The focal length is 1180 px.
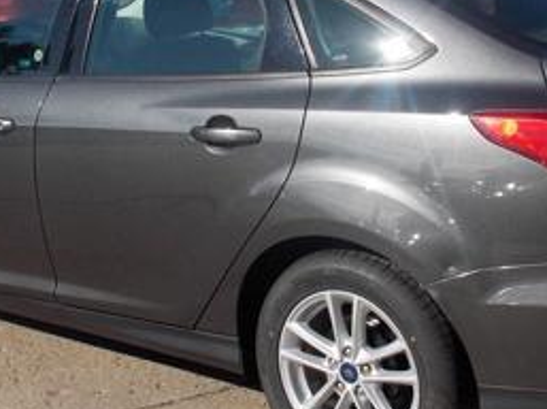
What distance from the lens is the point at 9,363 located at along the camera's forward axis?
436cm

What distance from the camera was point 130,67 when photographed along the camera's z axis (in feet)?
12.5

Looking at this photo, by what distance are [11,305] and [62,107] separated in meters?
0.81

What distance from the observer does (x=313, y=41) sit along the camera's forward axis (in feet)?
11.1

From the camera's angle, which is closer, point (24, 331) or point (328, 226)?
point (328, 226)

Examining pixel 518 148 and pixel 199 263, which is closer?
pixel 518 148

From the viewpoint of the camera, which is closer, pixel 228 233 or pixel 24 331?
pixel 228 233

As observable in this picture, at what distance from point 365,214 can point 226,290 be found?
0.62 metres

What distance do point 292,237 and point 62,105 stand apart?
3.34ft

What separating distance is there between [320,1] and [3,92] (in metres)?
1.29

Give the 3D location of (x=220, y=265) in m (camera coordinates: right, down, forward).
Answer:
(-0.16, 0.18, 3.55)

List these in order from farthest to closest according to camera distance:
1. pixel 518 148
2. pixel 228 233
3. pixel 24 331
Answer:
pixel 24 331, pixel 228 233, pixel 518 148

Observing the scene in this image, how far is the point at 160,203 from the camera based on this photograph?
364 centimetres

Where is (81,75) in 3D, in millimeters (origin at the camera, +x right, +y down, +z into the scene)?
(-638, -429, 3900)

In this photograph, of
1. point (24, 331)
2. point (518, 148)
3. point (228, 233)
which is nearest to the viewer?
point (518, 148)

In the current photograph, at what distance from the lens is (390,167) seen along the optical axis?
3118 mm

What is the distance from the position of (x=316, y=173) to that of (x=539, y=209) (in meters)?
0.64

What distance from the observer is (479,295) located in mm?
3021

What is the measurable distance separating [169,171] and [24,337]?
135cm

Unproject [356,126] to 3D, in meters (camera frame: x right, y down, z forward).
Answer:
(0.23, -0.21, 3.20)

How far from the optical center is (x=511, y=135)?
296cm

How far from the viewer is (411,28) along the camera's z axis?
322cm

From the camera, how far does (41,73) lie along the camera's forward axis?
4023 millimetres
